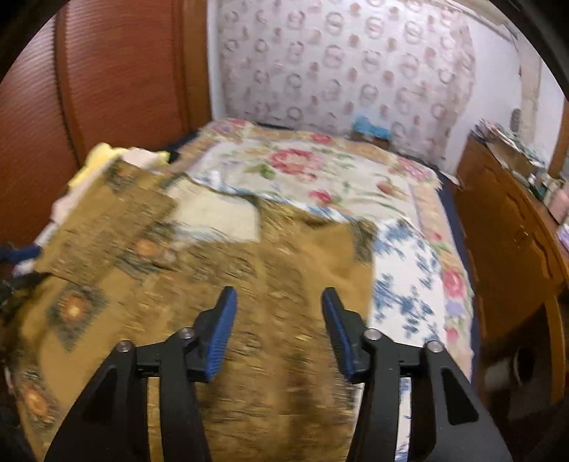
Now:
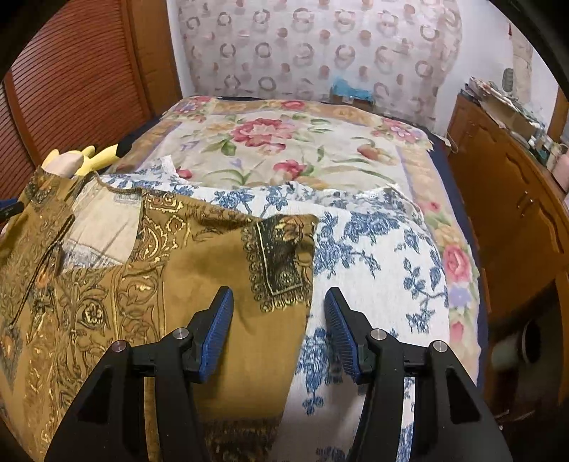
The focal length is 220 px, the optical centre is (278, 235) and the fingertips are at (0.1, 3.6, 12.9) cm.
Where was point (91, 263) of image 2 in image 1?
[221, 239]
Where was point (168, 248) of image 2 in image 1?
[285, 234]
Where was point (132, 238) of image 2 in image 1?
[253, 227]
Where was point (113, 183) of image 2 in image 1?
[211, 185]
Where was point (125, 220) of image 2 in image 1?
[240, 214]
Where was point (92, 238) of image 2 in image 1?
[209, 223]
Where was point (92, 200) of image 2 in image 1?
[191, 195]
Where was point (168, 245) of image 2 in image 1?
[285, 233]
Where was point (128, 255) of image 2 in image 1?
[257, 236]
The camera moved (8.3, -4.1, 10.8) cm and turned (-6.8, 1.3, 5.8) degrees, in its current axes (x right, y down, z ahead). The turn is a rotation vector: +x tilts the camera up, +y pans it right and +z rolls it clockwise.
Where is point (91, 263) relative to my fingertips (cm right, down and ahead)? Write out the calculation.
In image 1: (221, 239)
Lens distortion: too large to triangulate
Depth by eye ≈ 13.4 cm
Right of the camera ≈ -15.8 cm
Down from the camera ≈ 2.3 cm
From the fingertips = (right, down, depth) − fingertips = (-15.8, 2.3, 13.4) − (0.1, 3.6, 12.9) = (-15.9, -1.3, 0.5) cm
Is that point where the fingertips would close? no
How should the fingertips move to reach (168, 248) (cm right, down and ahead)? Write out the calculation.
In image 1: (285, 234)
Lens distortion: too large to triangulate
Depth by eye ≈ 14.1 cm
Right of the camera ≈ -7.8 cm
Down from the camera ≈ 0.9 cm
From the fingertips = (right, down, depth) − fingertips = (-7.8, 0.9, 14.1) − (0.1, 3.6, 12.9) = (-7.9, -2.7, 1.2) cm
Is that point where the fingertips would close? no
